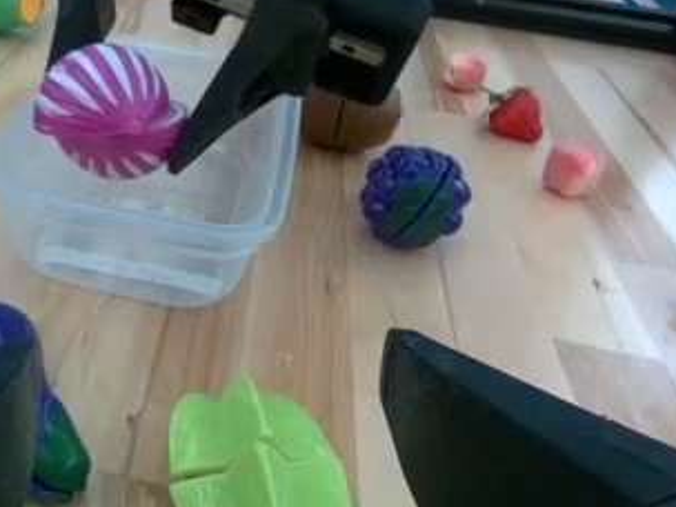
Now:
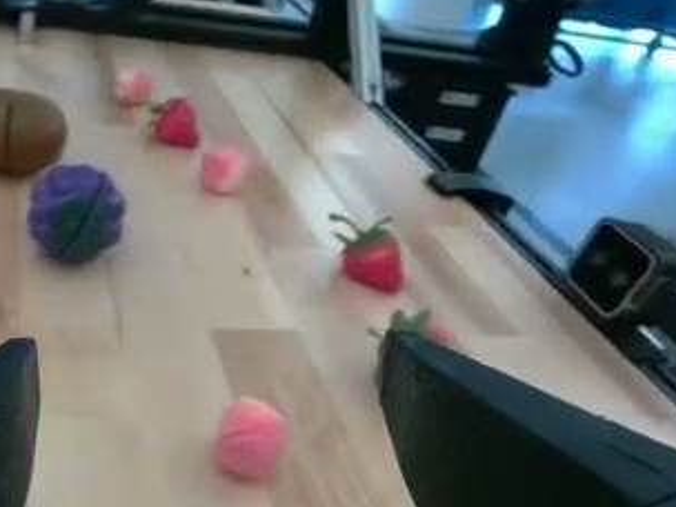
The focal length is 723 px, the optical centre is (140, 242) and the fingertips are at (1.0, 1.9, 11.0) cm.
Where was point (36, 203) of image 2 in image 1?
[372, 182]
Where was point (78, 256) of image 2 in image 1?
[412, 241]
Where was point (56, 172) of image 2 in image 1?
[397, 152]
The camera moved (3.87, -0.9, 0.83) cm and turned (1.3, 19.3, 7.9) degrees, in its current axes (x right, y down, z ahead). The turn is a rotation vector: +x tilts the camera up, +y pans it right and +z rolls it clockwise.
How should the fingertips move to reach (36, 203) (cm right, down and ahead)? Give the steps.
Match in image 1: (372, 182)
Lens distortion: small
Corrected for the turn = (372, 182) rotated by (-1.3, -19.3, -7.9) degrees = (113, 188)
Disparity in x = 113 - 36 = 77 px
Pixels from centre = 113 - 140 = -27 px
Depth = (focal length × move right - pixels from centre × move ahead) / disparity = (723 × 3.87 - (-27) × 0.83) / 77 = (2798.01 - (-22.41)) / 77 = 2820.42 / 77 = 36.6 cm
Right of the camera = (x - centre x) × depth / focal length = (36 - 140) × 36.6 / 723 = -5.3 cm
Down from the camera = (y - centre y) × depth / focal length = (203 - 242) × 36.6 / 723 = -2.0 cm
Offset = (right, down, depth) - fingertips = (-5.3, -2.0, 36.6) - (1.0, 1.9, 11.0) = (-6.3, -3.9, 25.6) cm
Would closing now pinch that exact spot? no
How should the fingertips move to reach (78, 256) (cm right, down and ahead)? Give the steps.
Match in image 1: (412, 241)
Lens distortion: small
Corrected for the turn = (412, 241) rotated by (-1.3, -19.3, -7.9) degrees = (156, 238)
Disparity in x = 156 - 78 = 78 px
Pixels from centre = 156 - 140 = 16 px
Depth = (focal length × move right - pixels from centre × move ahead) / disparity = (723 × 3.87 - 16 × 0.83) / 78 = (2798.01 - 13.28) / 78 = 2784.73 / 78 = 35.7 cm
Right of the camera = (x - centre x) × depth / focal length = (78 - 140) × 35.7 / 723 = -3.1 cm
Down from the camera = (y - centre y) × depth / focal length = (256 - 242) × 35.7 / 723 = 0.7 cm
Offset = (right, down, depth) - fingertips = (-3.1, 0.7, 35.7) - (1.0, 1.9, 11.0) = (-4.1, -1.2, 24.7) cm
Would closing now pinch that exact spot? no
